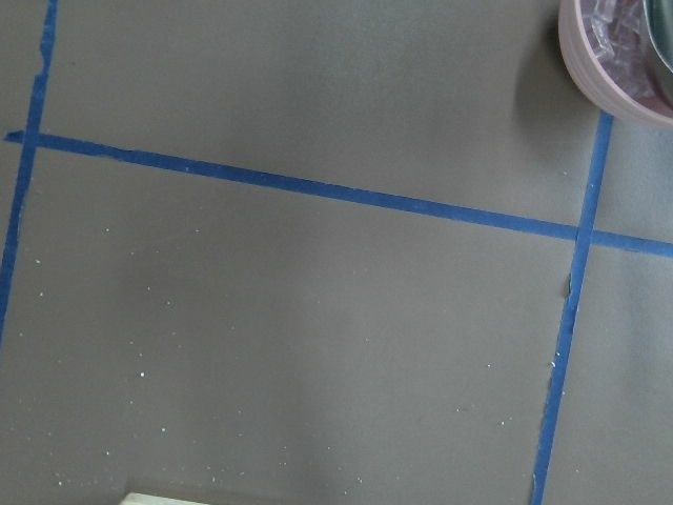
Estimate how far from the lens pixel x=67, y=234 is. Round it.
approx. 0.35 metres
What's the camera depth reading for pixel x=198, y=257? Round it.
approx. 0.35 metres
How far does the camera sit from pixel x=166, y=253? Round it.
approx. 0.35 metres
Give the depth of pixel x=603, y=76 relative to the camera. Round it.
approx. 0.28 metres
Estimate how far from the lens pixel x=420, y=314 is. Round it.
approx. 0.35 metres
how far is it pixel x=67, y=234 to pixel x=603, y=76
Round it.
approx. 0.36 metres
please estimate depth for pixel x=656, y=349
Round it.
approx. 0.35 metres
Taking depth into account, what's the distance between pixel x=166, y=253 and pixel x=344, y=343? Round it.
approx. 0.14 metres
